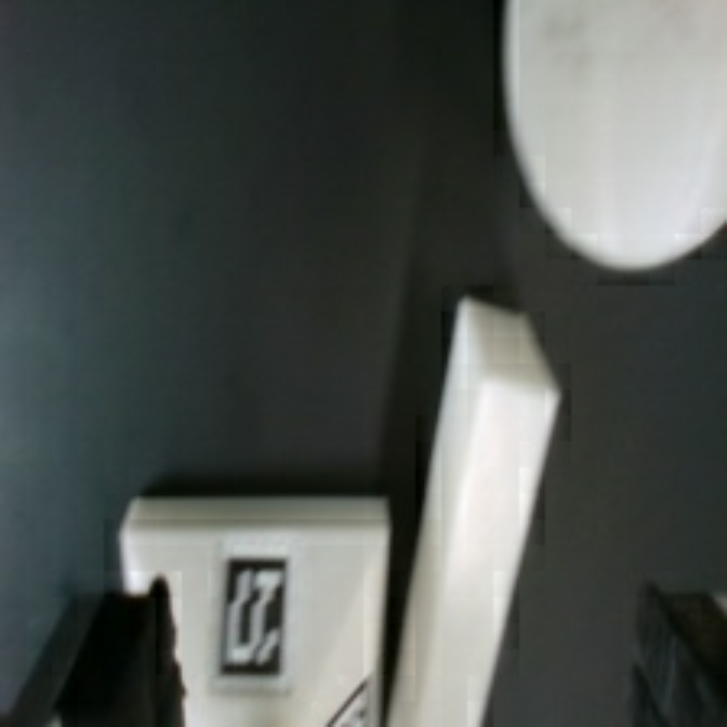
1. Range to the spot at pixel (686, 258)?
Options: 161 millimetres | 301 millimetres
161 millimetres
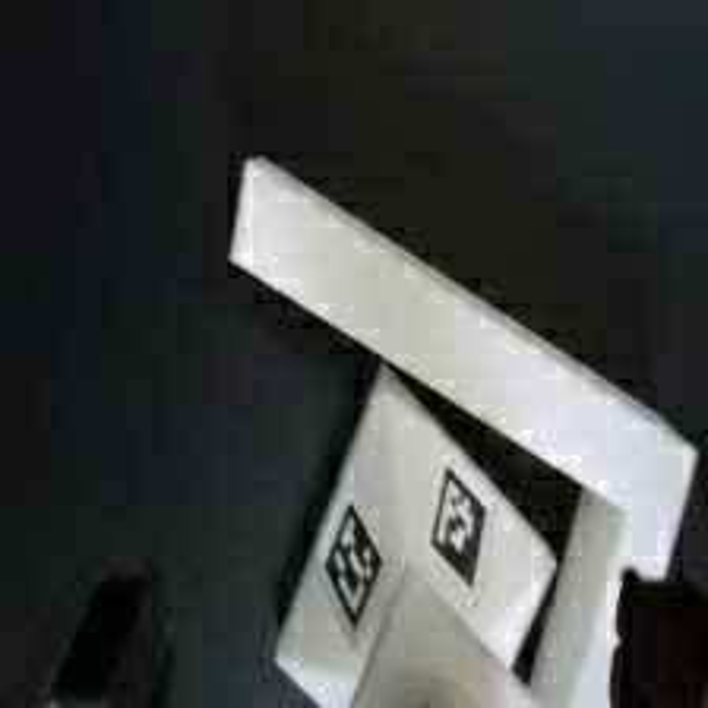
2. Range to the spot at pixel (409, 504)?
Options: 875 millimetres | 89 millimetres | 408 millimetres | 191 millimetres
191 millimetres
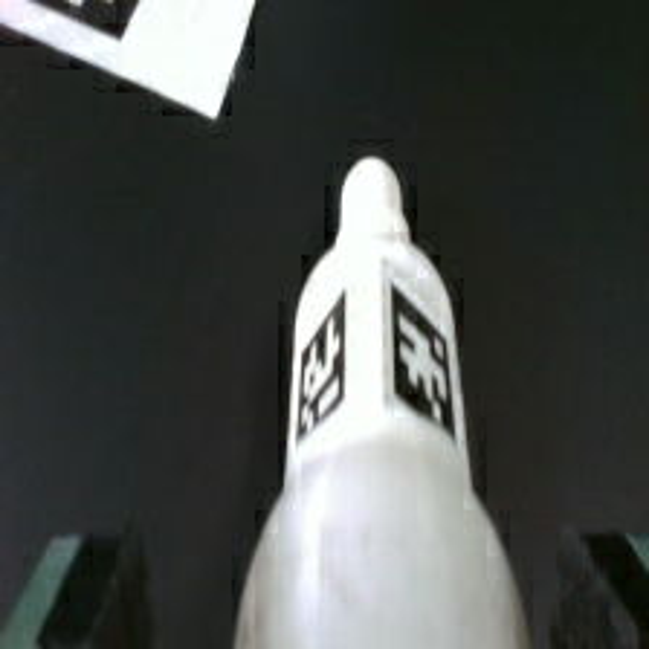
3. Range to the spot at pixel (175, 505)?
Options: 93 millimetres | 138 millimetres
138 millimetres
